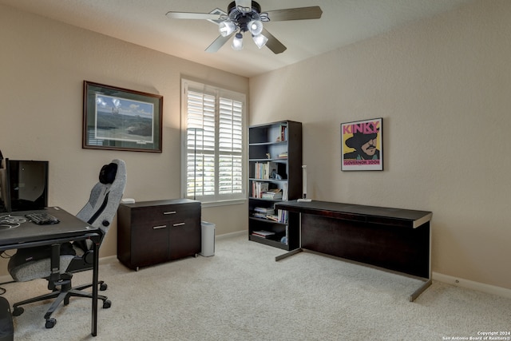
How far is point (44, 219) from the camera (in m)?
2.096
